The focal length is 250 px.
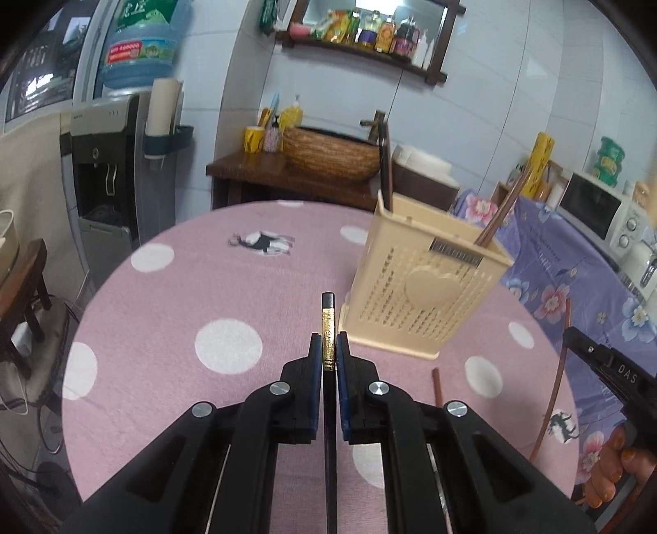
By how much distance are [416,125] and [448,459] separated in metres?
1.256

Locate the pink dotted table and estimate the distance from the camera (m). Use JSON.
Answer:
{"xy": [173, 321], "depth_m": 0.237}

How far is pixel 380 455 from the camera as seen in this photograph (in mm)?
179

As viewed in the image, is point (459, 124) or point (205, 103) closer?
point (205, 103)

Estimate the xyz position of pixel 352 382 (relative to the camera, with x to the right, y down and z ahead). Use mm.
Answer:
(8, 37, 81)

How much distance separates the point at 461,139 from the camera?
3.242ft

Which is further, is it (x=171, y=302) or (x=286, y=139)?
(x=286, y=139)

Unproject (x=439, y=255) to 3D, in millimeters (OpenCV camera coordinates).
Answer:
(96, -17, 203)

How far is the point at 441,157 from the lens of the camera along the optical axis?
106.0cm

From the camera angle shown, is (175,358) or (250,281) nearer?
(175,358)

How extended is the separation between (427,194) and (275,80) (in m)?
0.865

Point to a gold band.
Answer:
(327, 329)

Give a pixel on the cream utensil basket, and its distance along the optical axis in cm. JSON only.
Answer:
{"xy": [415, 284], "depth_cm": 22.4}

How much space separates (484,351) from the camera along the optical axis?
316mm

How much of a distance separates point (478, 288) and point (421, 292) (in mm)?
61

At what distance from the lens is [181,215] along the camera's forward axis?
34.25 inches

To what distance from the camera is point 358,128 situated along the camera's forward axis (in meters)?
1.015

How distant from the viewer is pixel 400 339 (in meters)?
0.274

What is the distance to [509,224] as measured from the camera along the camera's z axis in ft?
2.527

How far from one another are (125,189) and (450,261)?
80.7 cm
